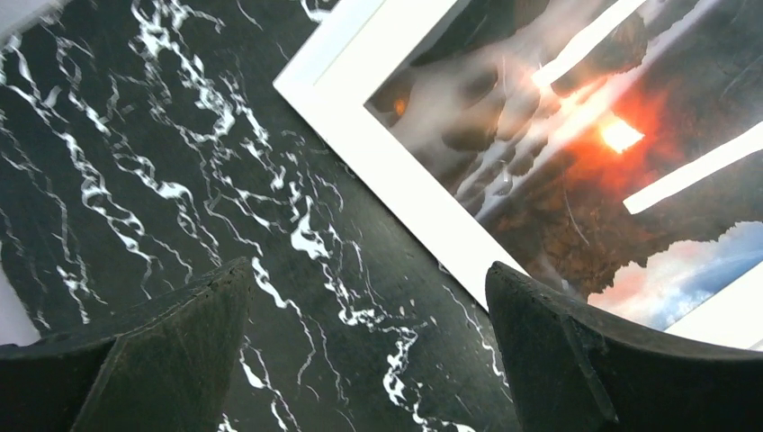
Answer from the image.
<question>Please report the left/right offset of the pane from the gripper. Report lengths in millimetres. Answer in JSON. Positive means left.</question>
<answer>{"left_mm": -162}</answer>
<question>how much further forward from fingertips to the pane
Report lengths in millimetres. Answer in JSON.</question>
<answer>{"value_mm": 222}</answer>
